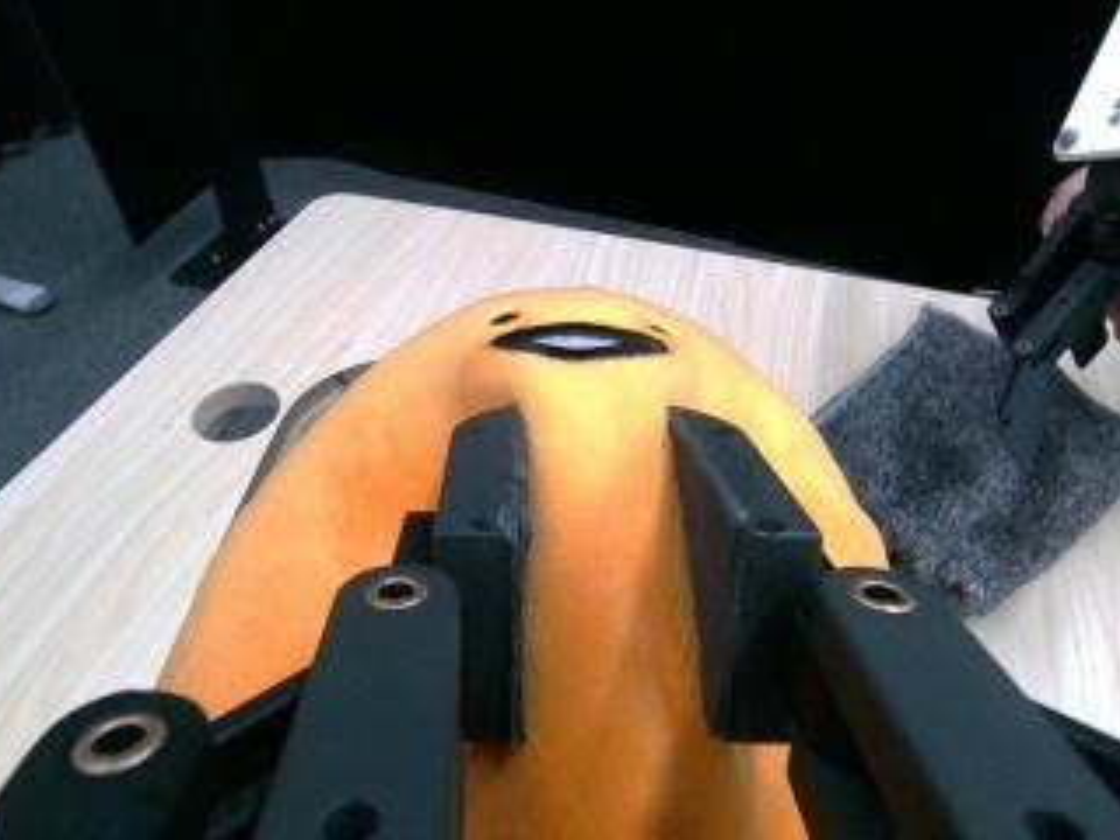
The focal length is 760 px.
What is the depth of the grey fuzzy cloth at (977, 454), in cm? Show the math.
Real size ≈ 12.8 cm
Opposite edges: (885, 358), (1067, 547)
Size in the image = √((1067 − 885)² + (547 − 358)²) = 262 px
Depth = focal length × real size / size in the image = 760 × 12.8 / 262 = 37.1 cm
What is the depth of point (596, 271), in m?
0.531
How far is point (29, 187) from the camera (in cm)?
204.9
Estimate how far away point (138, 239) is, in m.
1.503
